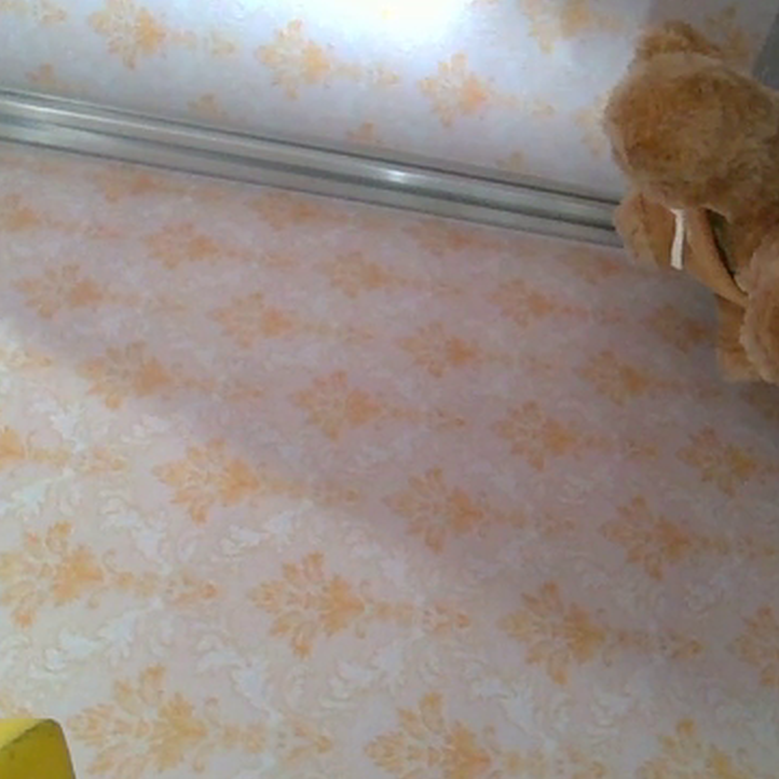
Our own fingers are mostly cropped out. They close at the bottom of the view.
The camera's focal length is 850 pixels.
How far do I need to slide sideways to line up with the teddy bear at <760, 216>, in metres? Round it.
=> Right by 0.15 metres.
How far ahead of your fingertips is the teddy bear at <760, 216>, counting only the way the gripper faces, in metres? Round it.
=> 0.38 metres.
